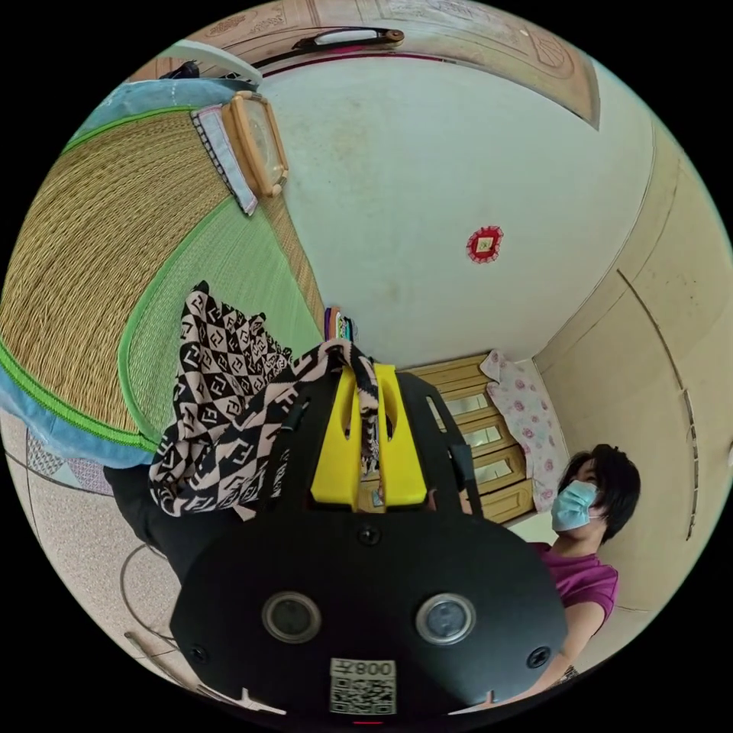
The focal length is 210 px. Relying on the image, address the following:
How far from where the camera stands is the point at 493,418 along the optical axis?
216.2 cm

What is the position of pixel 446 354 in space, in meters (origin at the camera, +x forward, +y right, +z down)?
(2.446, 0.914, -0.201)

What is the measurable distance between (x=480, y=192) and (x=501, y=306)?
46.63 inches

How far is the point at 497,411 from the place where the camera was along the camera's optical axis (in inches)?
85.58

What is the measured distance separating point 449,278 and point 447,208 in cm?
55.6

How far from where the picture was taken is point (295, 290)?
929 mm

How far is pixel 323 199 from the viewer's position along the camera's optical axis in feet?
2.774

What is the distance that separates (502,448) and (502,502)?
23.16 inches

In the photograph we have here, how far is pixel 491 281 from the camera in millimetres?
1473

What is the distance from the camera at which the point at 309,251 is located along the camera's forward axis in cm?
111.0

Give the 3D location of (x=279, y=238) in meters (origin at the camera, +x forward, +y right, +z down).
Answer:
(0.754, -0.382, -0.562)

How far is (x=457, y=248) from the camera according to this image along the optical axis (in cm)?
120.3

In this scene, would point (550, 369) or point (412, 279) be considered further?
point (550, 369)

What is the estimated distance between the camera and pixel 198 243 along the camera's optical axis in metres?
0.298

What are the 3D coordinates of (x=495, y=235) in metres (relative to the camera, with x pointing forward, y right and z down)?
(1.104, 0.842, -0.905)

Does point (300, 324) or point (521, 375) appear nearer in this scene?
point (300, 324)

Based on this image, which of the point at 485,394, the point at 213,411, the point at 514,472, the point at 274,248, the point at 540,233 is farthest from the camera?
the point at 485,394

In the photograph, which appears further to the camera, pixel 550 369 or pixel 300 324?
pixel 550 369

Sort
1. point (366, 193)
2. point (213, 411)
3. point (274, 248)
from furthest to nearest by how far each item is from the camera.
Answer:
point (366, 193) > point (274, 248) > point (213, 411)

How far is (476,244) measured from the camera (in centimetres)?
117.5

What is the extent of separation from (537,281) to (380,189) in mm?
1603

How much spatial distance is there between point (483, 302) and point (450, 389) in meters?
1.060

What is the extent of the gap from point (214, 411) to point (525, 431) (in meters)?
2.592
